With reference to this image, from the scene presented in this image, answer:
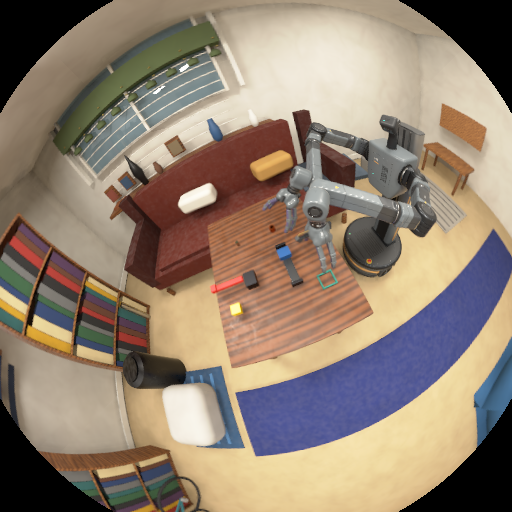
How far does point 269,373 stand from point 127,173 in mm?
2648

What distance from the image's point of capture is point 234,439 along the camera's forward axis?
973mm

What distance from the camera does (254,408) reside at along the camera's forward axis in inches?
44.46

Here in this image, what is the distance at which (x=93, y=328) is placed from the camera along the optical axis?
1.127m

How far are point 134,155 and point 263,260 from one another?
2.117 metres

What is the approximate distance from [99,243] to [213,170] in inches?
96.07

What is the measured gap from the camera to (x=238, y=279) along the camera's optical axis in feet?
2.835

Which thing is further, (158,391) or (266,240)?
(158,391)

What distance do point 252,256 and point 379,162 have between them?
947mm

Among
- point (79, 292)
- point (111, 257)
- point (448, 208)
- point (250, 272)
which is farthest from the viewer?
point (111, 257)

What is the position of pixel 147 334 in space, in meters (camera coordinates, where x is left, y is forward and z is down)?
(1.410, 1.836, 1.020)

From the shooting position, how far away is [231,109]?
4.792ft

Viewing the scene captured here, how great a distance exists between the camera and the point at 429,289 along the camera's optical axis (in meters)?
1.126

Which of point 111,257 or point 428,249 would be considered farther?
point 111,257

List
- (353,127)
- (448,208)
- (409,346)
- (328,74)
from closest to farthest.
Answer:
1. (409,346)
2. (328,74)
3. (448,208)
4. (353,127)

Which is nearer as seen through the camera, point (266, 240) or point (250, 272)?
point (250, 272)

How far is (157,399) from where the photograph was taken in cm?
135.6

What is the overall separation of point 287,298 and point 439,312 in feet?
5.381

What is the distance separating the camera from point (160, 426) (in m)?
1.141

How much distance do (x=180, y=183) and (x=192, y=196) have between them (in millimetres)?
238

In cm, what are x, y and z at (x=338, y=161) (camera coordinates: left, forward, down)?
(-73.7, 130.1, -84.4)

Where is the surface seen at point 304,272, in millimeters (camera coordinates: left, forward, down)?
(-243, 860, 83)

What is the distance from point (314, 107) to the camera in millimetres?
1674
